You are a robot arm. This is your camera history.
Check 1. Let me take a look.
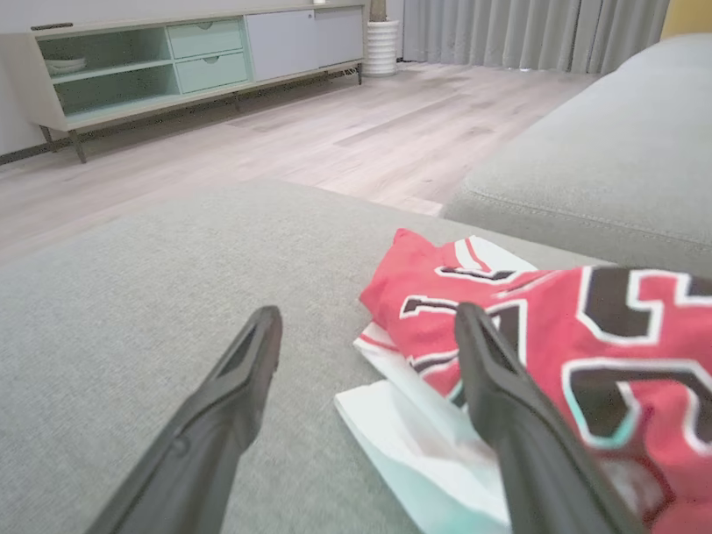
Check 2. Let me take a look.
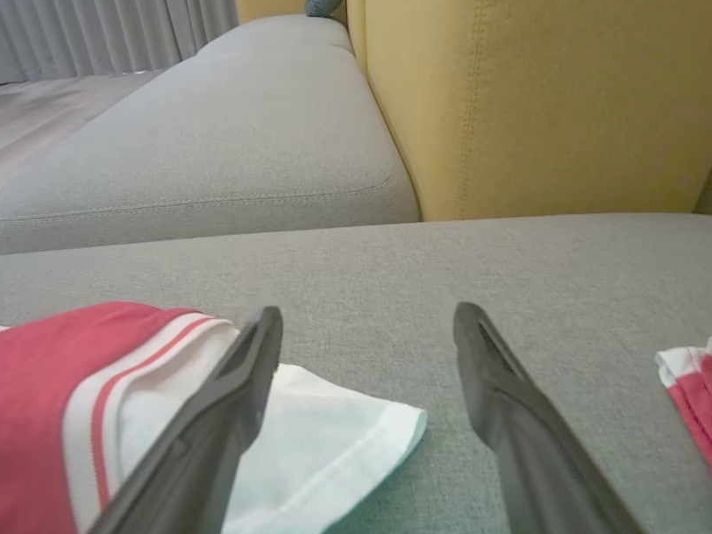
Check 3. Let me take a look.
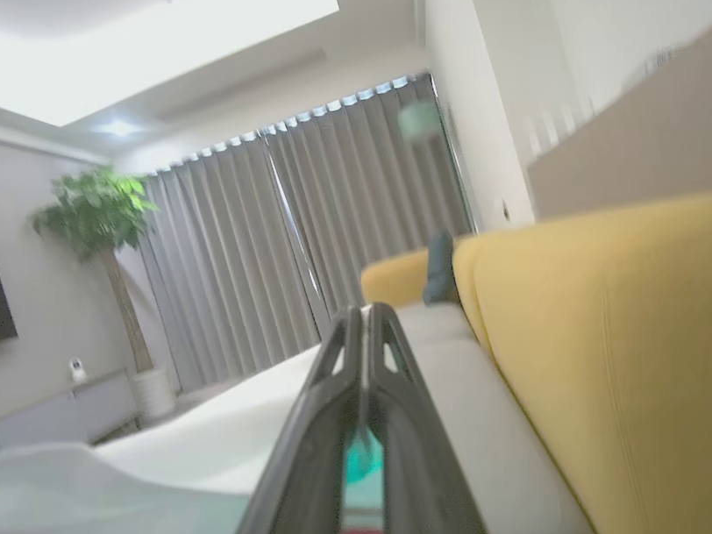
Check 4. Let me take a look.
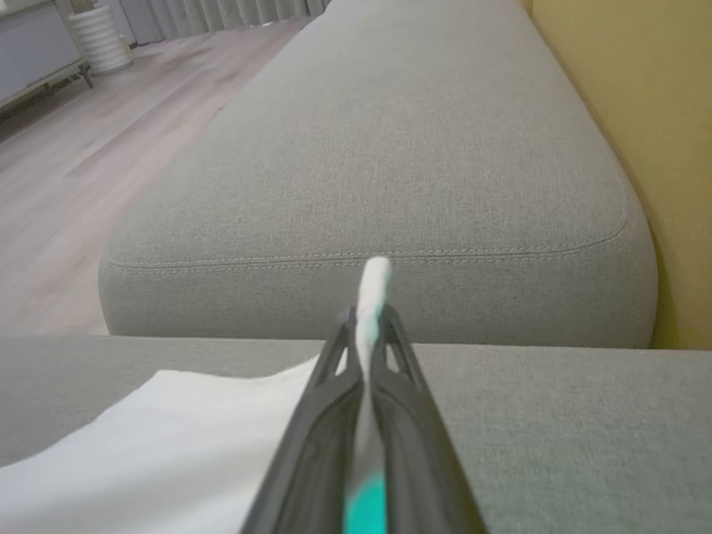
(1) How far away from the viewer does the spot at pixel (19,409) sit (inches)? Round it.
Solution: 10 in
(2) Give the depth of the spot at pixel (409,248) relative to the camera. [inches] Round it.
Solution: 14 in
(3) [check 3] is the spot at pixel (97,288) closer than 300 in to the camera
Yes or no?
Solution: yes
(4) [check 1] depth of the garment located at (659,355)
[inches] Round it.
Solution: 5 in
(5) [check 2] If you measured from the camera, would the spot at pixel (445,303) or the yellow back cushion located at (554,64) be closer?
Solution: the spot at pixel (445,303)
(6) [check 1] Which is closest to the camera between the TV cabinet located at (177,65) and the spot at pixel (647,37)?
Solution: the TV cabinet located at (177,65)
